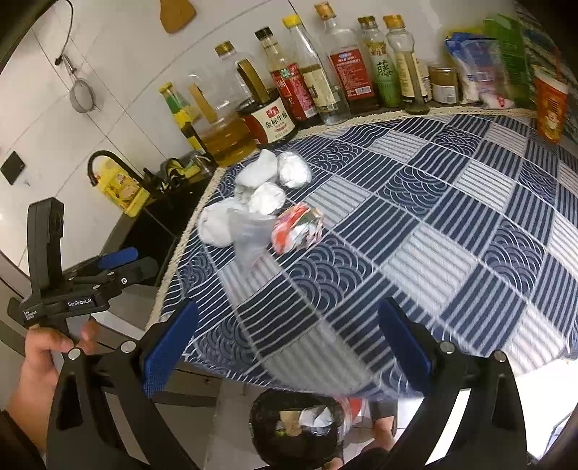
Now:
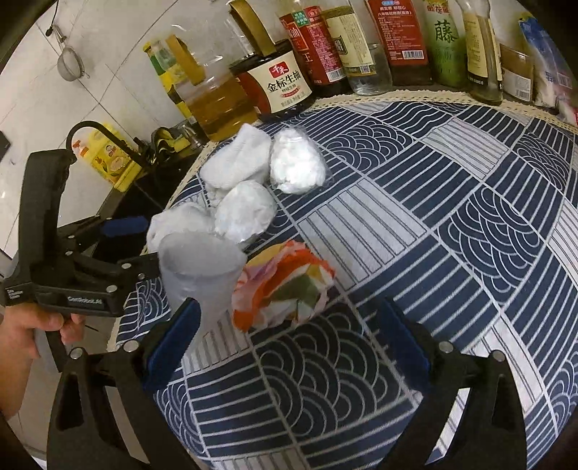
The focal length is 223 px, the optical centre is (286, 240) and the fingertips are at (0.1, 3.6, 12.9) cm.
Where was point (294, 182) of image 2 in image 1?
[295, 180]
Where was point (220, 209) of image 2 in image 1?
[253, 198]
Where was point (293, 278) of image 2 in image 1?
[304, 214]
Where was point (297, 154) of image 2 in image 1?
[295, 165]
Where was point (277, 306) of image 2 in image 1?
[298, 228]
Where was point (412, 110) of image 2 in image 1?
[363, 131]
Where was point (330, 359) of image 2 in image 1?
[330, 261]
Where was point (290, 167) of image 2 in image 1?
[292, 172]
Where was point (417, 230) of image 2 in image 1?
[366, 194]
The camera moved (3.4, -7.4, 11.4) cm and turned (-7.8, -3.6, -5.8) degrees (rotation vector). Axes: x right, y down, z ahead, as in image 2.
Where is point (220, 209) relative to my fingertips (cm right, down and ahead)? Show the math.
In image 1: (253, 198)
Lens distortion: small
Without the rotation = (253, 198) rotated by (7.8, 3.6, 5.8) degrees = (272, 163)
Shift in x = 272 - 220 = 52 px
Pixels from centre = 272 - 286 = -14 px
Depth = (focal length * move right - pixels from centre * move ahead) / shift = (223 * 3.4 - (-14) * 11.4) / 52 = (758.2 - (-159.6)) / 52 = 917.8 / 52 = 17.6 cm
Right of the camera ≈ -5.5 cm
Down from the camera ≈ -2.6 cm
From the fingertips = (right, down, depth) - fingertips = (-5.5, -2.6, 17.6) - (0.1, 3.6, 12.9) = (-5.6, -6.2, 4.7) cm
Would the fingertips close on that exact spot? no
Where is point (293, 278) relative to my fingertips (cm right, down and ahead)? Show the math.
In image 1: (304, 214)
Lens distortion: small
Without the rotation = (304, 214) rotated by (7.8, 3.6, 5.8) degrees = (323, 185)
Shift in y = 185 - 278 = -93 px
Pixels from centre = 185 - 240 = -55 px
Depth = (focal length * move down - pixels from centre * move ahead) / shift = (223 * (-7.4) - (-55) * 11.4) / (-93) = (-1650.2 - (-627)) / (-93) = -1023.2 / (-93) = 11.0 cm
Right of the camera = (x - centre x) * depth / focal length = (293 - 286) * 11.0 / 223 = 0.3 cm
Down from the camera = (y - centre y) * depth / focal length = (278 - 240) * 11.0 / 223 = 1.9 cm
From the fingertips = (right, down, depth) - fingertips = (0.3, 1.9, 11.0) - (0.1, 3.6, 12.9) = (0.2, -1.7, -1.9) cm
Would the fingertips close on that exact spot? no
